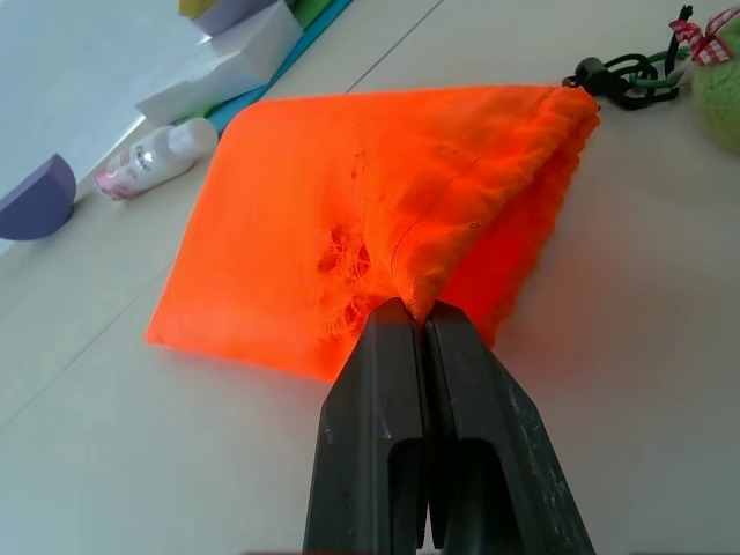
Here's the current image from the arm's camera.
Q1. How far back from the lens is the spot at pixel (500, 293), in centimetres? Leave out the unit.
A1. 12.6

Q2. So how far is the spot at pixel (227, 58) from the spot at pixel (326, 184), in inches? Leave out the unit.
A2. 11.8

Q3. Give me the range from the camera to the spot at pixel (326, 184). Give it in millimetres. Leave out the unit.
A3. 154

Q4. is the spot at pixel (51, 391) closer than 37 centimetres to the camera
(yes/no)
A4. Yes.

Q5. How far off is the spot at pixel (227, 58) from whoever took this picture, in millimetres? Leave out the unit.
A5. 386

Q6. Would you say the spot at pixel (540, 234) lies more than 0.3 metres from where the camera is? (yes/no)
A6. No.

